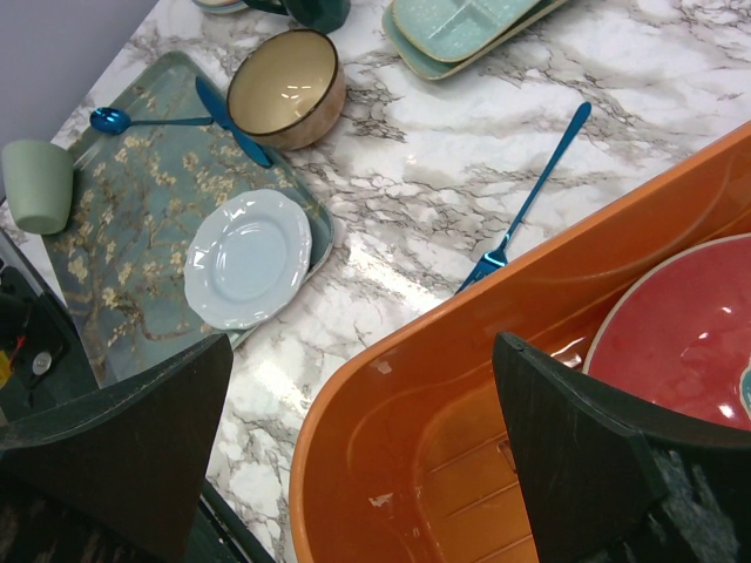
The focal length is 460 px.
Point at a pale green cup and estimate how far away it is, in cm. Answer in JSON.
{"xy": [38, 169], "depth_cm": 58.5}
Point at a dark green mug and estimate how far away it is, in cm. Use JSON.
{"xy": [324, 17], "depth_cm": 53.3}
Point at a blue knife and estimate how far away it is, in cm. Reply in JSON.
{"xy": [212, 100], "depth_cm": 58.4}
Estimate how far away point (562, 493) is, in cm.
9.3
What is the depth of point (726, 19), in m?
0.39
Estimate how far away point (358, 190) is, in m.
0.47
